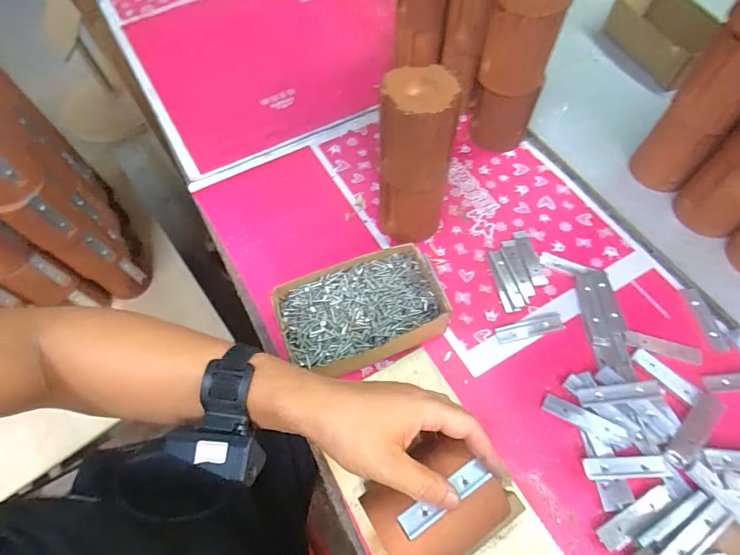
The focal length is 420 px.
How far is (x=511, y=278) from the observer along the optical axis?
1.671 ft

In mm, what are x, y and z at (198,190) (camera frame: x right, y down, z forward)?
(-233, -118, 574)

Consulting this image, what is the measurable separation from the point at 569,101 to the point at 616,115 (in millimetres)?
70

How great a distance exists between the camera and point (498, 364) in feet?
1.513

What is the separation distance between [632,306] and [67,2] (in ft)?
5.411

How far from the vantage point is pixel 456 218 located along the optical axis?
1.824 ft

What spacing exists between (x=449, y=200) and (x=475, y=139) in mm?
112

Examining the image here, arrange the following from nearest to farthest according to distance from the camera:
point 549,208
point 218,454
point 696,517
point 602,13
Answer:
1. point 218,454
2. point 696,517
3. point 549,208
4. point 602,13

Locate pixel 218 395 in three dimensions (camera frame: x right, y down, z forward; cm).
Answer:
(-11.3, 8.8, 31.6)

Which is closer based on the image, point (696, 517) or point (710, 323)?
point (696, 517)

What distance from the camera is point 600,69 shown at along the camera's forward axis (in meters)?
0.681

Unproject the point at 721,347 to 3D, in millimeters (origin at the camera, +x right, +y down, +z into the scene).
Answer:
(382, 76, 460)

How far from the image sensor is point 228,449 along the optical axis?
0.310 metres

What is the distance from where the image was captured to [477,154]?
0.609m

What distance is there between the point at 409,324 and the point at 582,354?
0.191 meters

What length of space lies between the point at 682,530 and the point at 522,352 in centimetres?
19.9

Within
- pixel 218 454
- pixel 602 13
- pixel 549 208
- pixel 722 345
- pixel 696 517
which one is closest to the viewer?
pixel 218 454

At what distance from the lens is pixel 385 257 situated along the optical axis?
0.483 meters

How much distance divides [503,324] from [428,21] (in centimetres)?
42.3

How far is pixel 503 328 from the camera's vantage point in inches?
18.80

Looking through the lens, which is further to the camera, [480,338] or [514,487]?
[480,338]

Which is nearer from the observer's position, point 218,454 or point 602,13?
point 218,454

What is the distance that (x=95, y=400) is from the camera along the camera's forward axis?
33.8cm
